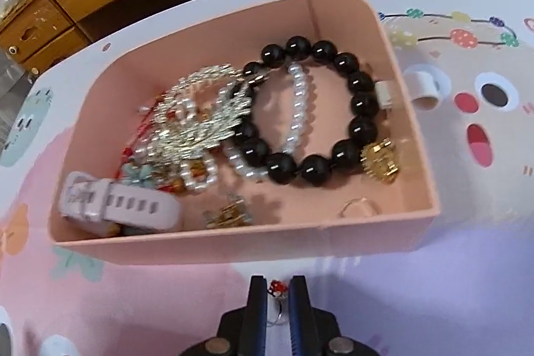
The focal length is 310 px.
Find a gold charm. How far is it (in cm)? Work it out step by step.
Location: (383, 160)
Opposite edges: (375, 142), (384, 181)
Apparent span = sqrt((384 - 375)**2 + (181 - 142)**2) = 40 px
True span ~ 1.8 cm
Depth = focal length * true span / apparent span = 310 * 1.8 / 40 = 13.9 cm
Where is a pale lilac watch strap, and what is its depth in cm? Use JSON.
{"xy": [113, 205], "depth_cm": 11.7}
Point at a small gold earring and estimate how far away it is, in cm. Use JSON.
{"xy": [227, 216], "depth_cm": 13.8}
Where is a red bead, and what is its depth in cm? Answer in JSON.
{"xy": [277, 288], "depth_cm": 13.3}
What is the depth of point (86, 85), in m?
0.255
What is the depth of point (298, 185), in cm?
14.8
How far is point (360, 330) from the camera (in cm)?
11.9
